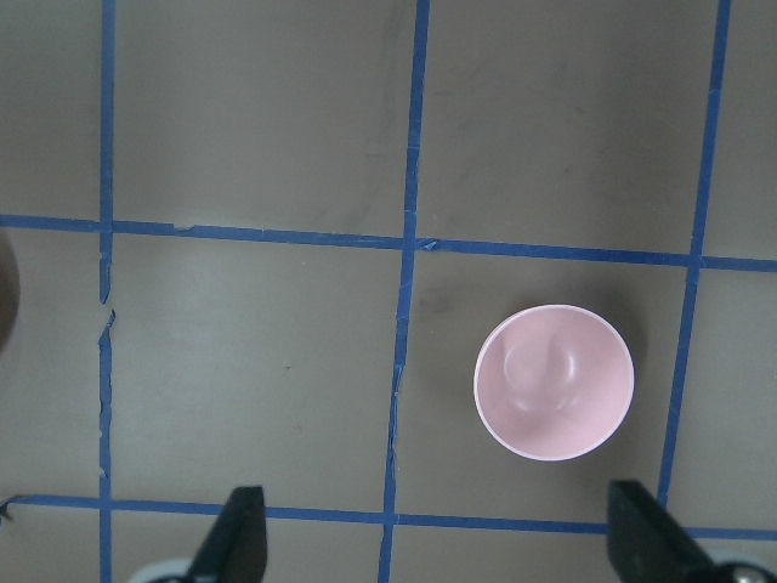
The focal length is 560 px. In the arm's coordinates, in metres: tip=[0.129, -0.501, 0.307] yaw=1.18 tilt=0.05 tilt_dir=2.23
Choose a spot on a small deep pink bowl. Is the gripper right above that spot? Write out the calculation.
Small deep pink bowl: pixel (554, 369)
Going straight down, the gripper lands at: (400, 339)
Offset right in the image ≈ 0.128 m
Offset up in the image ≈ -0.029 m
Image right, in the arm's axes = (cos(yaw), sin(yaw)) = (cos(1.18), sin(1.18)) = (0.381, 0.925)
Image up, in the arm's axes = (-sin(yaw), cos(yaw)) = (-0.925, 0.381)
Move = offset right · image right + offset up · image up = 0.128 · (0.381, 0.925) + (-0.029) · (-0.925, 0.381) = (0.076, 0.107) m
New position = tip + move = (0.129, -0.501) + (0.076, 0.107) = (0.205, -0.394) m
Distance to move = √(0.076² + 0.107²) = 0.131 m
Lined up (within 0.02 m)? 0.131 ≥ 0.02, so no
